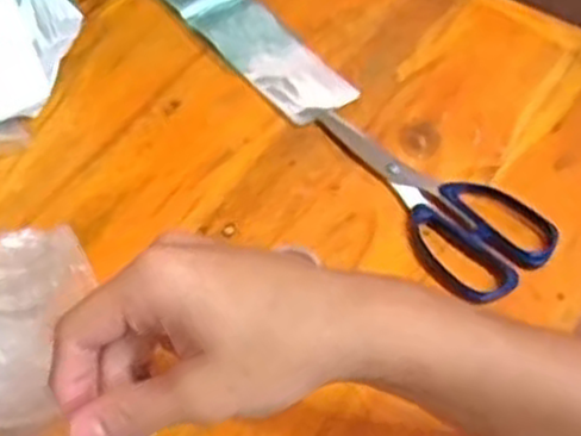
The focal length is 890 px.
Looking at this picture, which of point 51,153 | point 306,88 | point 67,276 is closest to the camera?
point 67,276

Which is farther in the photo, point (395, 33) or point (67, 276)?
point (395, 33)

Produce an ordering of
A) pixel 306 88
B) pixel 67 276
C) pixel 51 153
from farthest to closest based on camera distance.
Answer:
1. pixel 306 88
2. pixel 51 153
3. pixel 67 276

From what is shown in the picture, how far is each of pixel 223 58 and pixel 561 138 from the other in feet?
0.774

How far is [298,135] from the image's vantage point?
595 millimetres

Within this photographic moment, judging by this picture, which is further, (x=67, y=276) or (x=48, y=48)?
(x=48, y=48)

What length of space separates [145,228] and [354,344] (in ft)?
0.757

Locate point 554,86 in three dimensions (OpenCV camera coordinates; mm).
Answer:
(181, -90, 650)

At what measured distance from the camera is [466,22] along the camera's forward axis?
67.3cm

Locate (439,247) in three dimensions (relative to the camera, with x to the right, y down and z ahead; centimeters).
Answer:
(8.9, 1.8, 55.2)

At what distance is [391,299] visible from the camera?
34.5 centimetres

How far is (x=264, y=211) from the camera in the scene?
0.548 metres

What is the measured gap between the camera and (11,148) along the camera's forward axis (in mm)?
556

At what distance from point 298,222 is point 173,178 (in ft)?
0.271

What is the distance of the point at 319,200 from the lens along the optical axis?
0.563 meters

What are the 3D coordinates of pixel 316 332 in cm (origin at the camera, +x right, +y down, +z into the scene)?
(0.9, 4.3, 33.7)

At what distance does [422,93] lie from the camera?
0.627 m

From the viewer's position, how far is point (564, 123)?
0.640 m

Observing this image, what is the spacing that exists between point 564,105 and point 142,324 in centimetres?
40.7

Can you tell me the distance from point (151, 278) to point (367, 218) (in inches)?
9.64

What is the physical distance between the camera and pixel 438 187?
573 millimetres
